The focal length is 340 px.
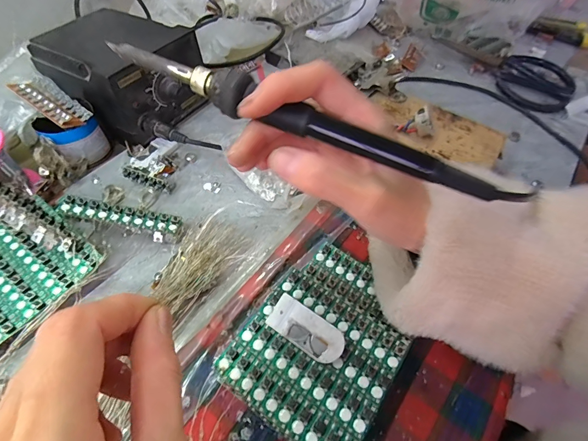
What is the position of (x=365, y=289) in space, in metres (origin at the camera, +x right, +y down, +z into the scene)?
(0.056, 0.054, 0.264)

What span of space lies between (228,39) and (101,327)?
44.0 centimetres

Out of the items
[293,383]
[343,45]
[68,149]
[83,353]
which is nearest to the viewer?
[83,353]

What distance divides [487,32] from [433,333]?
50.5 centimetres

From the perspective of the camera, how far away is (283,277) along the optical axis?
28.1 cm

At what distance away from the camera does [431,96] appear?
0.457 meters

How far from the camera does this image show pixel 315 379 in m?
0.212

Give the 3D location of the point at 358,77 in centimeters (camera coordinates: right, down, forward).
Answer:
(8.7, -19.1, 45.5)

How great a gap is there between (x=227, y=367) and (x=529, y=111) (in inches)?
18.39

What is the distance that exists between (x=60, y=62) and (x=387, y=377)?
0.402 meters

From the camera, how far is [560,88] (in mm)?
453

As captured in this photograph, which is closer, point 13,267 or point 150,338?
point 150,338

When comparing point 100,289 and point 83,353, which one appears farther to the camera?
point 100,289

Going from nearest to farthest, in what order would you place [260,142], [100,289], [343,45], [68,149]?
[260,142] < [100,289] < [68,149] < [343,45]

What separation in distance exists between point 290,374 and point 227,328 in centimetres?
6.5

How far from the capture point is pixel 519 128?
0.418 metres

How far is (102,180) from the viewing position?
33.8 centimetres

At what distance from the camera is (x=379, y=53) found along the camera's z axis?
487mm

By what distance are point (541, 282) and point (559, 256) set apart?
1.8 centimetres

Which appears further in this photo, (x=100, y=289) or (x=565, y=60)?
(x=565, y=60)

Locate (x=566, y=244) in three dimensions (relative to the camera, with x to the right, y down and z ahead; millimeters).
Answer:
(151, 13, 188)

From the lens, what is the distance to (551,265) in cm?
18.2

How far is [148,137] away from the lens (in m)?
0.352
